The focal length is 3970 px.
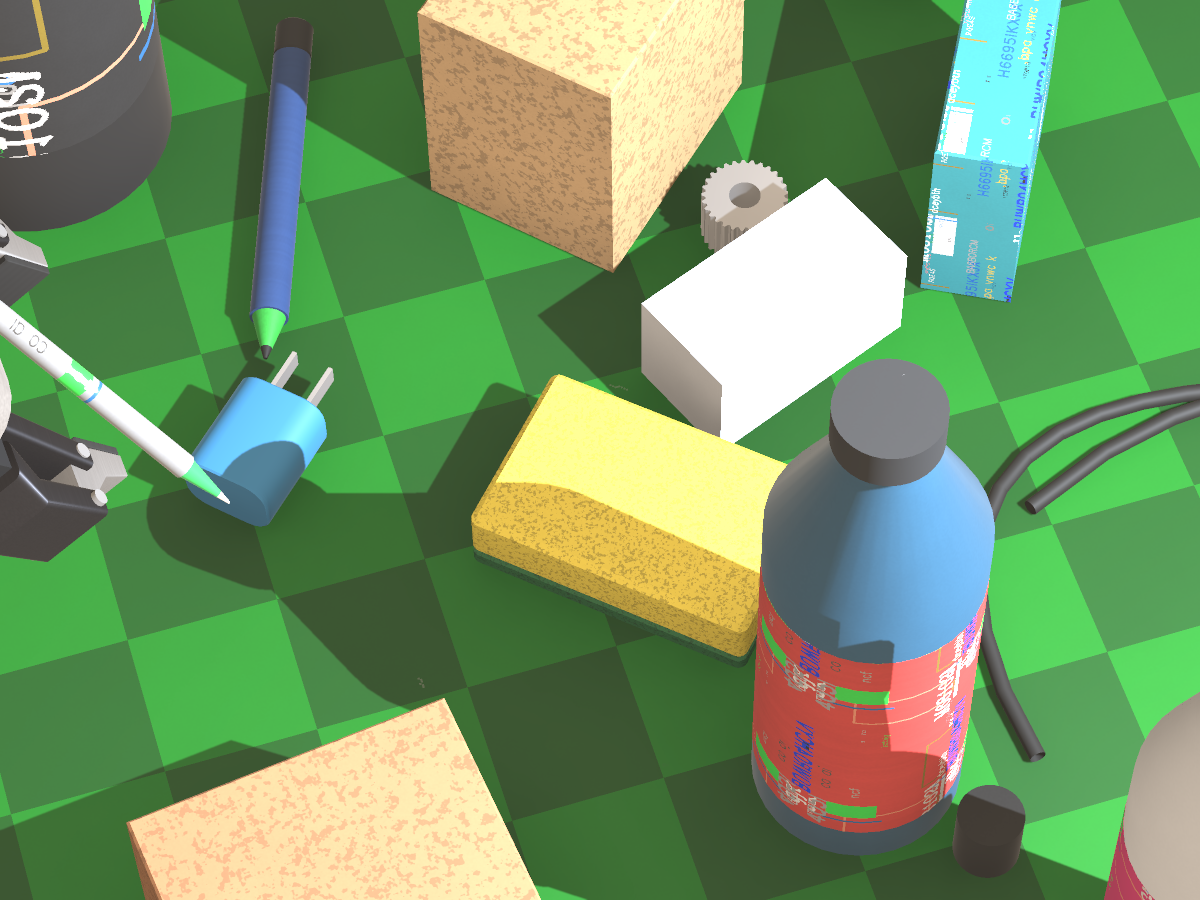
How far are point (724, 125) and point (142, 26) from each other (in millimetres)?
192

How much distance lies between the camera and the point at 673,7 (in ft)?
3.913

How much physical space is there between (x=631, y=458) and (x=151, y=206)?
0.625 ft

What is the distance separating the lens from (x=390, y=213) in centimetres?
126.7

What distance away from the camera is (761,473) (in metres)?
1.185

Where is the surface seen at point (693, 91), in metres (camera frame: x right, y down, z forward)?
(0.029, -0.113, 1.247)

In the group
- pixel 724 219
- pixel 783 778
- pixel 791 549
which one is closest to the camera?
pixel 791 549

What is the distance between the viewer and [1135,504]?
1.207m

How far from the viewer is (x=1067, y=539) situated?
1201mm

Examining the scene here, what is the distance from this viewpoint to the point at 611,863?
3.757 ft

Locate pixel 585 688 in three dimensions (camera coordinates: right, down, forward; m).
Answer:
(-0.004, 0.071, 1.175)

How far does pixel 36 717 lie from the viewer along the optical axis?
117.2 centimetres

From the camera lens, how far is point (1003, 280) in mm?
1236

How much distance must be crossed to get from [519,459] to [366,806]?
149mm

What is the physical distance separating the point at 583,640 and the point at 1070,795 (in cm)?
15.1

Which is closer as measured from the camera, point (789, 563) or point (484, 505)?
point (789, 563)

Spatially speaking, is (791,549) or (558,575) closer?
(791,549)
